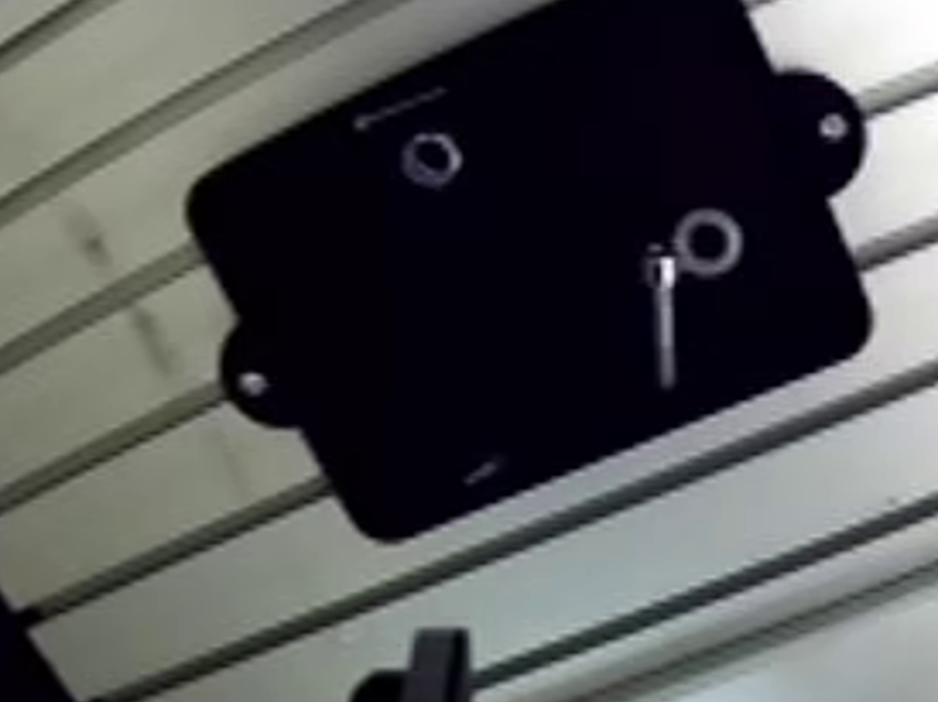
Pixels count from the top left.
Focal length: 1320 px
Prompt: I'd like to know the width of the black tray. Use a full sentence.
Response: The physical width of the black tray comes out to 151 mm.

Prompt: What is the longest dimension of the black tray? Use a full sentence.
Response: Based on the photo, the length of the black tray is estimated at 239 mm.

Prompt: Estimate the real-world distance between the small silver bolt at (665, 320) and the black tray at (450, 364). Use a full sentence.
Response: A string stretched from the small silver bolt to the black tray would measure 76 mm.

